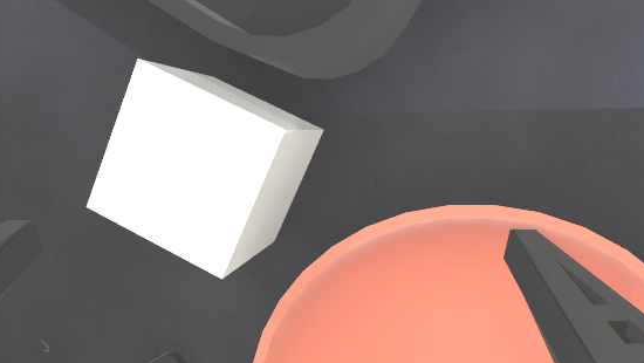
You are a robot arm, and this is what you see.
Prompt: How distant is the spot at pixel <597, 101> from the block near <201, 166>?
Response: 11.4 centimetres

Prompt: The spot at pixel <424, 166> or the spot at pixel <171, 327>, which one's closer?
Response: The spot at pixel <424, 166>

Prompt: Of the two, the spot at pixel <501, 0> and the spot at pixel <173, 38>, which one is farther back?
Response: The spot at pixel <173, 38>

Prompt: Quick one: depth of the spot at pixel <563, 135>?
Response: 13.9 centimetres

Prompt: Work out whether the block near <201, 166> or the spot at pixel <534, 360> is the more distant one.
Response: The spot at pixel <534, 360>

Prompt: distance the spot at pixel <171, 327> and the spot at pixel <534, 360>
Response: 12.7 centimetres

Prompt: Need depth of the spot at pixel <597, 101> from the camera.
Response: 13.6 centimetres

